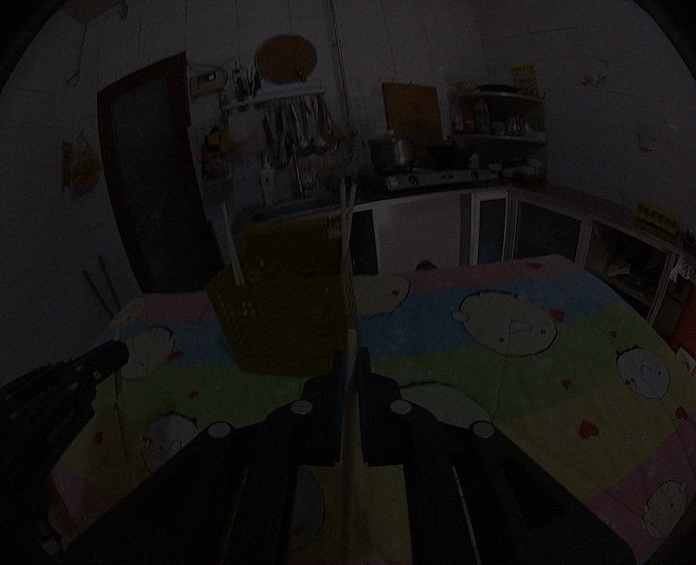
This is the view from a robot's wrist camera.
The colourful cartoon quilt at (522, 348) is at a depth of 1 foot.
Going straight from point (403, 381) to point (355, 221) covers 3 feet.
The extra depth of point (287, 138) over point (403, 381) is 3 feet.
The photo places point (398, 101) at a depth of 5 feet.
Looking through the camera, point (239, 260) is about 1 foot away.
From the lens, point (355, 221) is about 4 feet away.
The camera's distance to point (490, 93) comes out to 4 feet.
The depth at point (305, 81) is 4 feet.
